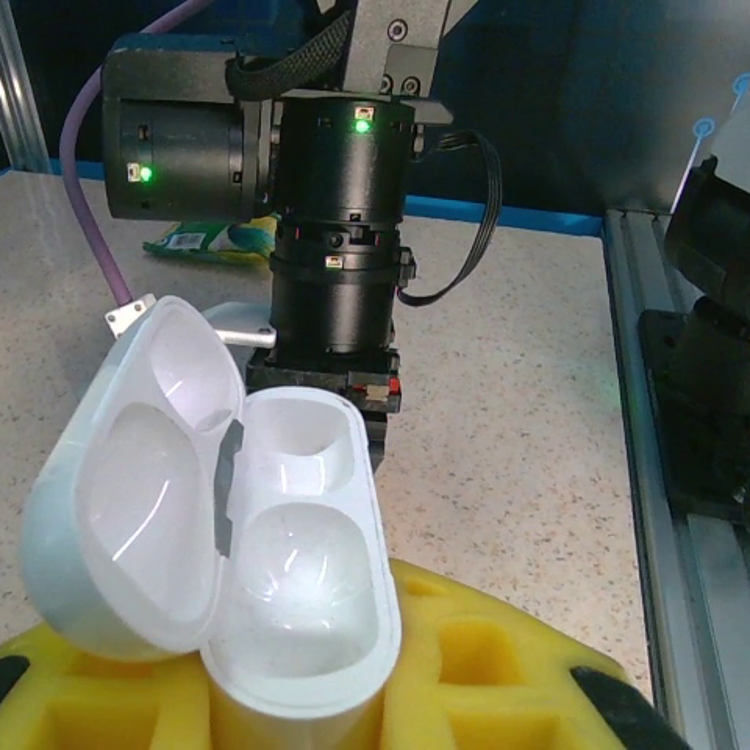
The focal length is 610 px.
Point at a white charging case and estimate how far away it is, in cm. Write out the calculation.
Position in the image: (203, 519)
Endpoints: (63, 435), (401, 628)
Size in pixels = √((401 - 63)² + (628 - 435)²) = 389 px
Real size ≈ 3.9 cm
Depth = focal length · real size / size in pixels = 610 · 3.9 / 389 = 6.1 cm
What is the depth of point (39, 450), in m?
0.374
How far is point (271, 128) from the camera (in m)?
0.237
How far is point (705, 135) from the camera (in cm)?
56.6
